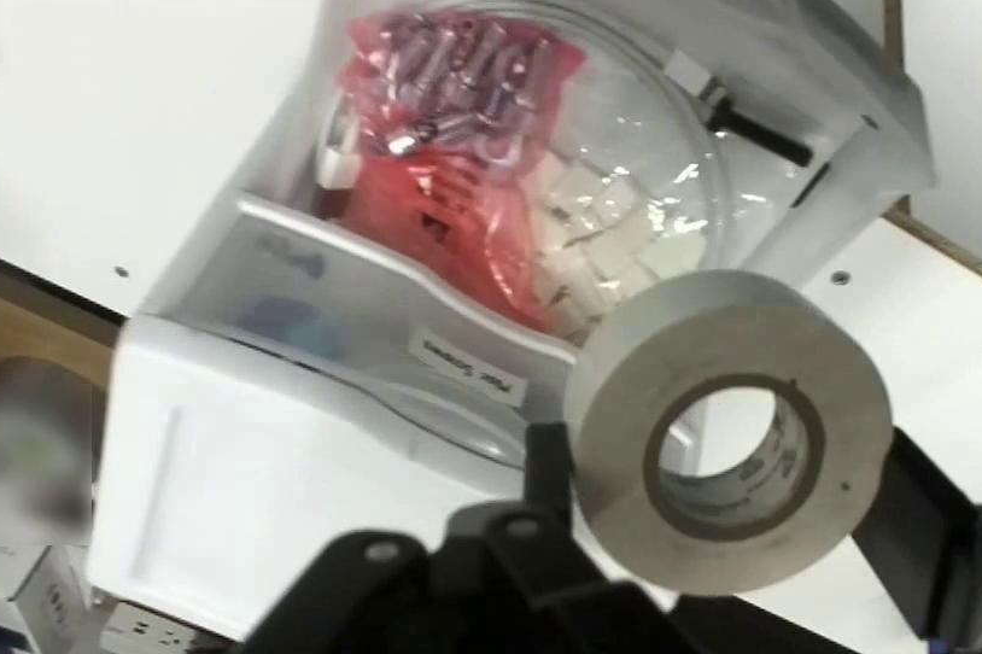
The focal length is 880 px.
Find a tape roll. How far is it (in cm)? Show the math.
Position in the image: (713, 536)
Opposite edges: (704, 272), (755, 588)
Apparent size = √((755 − 704)² + (588 − 272)²) = 320 px
Physical size ≈ 5.9 cm
Depth = focal length × physical size / apparent size = 880 × 5.9 / 320 = 16.2 cm
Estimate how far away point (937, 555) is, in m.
0.132
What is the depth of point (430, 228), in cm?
28.0
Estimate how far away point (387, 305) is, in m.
0.260
